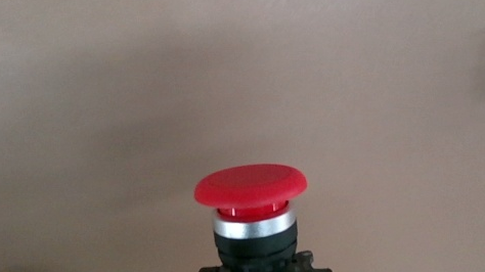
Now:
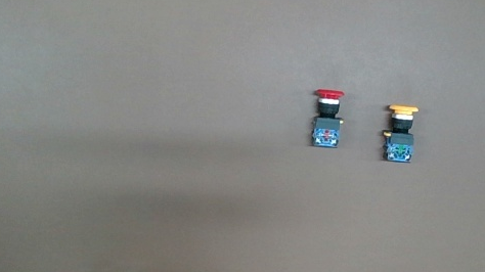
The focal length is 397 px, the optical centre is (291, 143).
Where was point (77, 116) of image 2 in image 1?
[96, 155]
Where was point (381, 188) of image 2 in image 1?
out of view
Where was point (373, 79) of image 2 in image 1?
out of view
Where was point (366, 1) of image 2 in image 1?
out of view
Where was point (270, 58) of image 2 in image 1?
[333, 2]
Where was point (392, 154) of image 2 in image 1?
out of view
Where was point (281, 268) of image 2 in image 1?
[401, 255]
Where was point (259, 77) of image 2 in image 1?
[324, 33]
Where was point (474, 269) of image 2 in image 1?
out of view
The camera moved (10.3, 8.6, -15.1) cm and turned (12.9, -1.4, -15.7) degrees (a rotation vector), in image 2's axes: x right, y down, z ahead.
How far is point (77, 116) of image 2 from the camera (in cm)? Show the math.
Match in image 1: (96, 155)
Lens distortion: small
With the camera's turn undone = (96, 155) rotated by (-12.9, 1.4, 15.7) degrees = (96, 192)
Parallax in y = 192 - 116 = 76 px
Pixels from centre = 192 - 143 = 49 px
Depth = (focal length * move down - pixels from centre * move ahead) / parallax = (397 * 8.6 - 49 * (-15.1)) / 76 = (3414.2 - (-739.9)) / 76 = 4154.1 / 76 = 54.7 cm
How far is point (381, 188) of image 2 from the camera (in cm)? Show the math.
Match in image 1: out of view, so can't triangulate
Estimated depth ~ 57.1 cm
